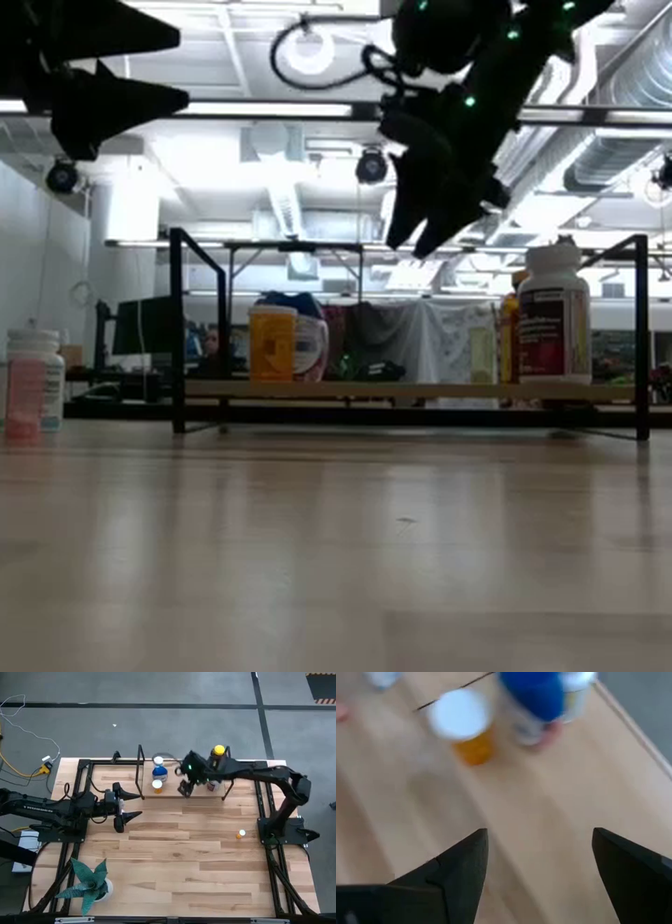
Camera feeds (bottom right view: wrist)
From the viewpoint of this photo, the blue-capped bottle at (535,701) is 17.2 centimetres away.
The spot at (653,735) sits 99.2 centimetres from the camera.
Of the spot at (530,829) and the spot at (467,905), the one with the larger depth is the spot at (530,829).
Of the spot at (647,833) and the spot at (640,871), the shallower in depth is the spot at (640,871).
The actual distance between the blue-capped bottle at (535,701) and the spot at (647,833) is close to 16.9 centimetres.
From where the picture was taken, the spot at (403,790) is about 28.9 centimetres away.
